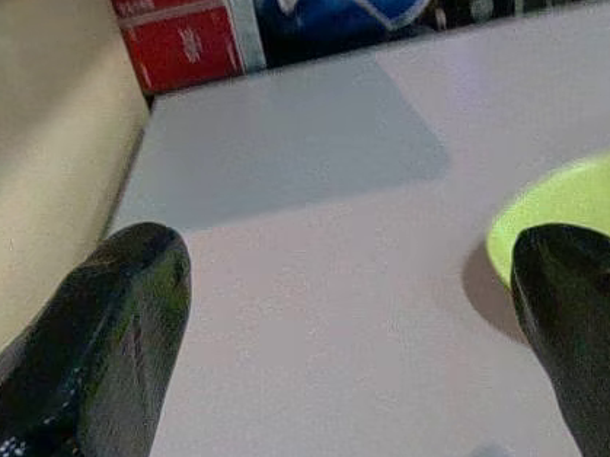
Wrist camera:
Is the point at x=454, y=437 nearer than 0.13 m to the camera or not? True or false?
false
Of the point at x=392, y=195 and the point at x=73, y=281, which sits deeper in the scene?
the point at x=392, y=195
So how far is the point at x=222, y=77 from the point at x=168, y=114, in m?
around 0.141 m
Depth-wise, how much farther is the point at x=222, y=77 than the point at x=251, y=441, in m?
around 0.547 m
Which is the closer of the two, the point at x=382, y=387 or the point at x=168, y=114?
the point at x=382, y=387
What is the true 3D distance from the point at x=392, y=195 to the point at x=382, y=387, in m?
around 0.183 m
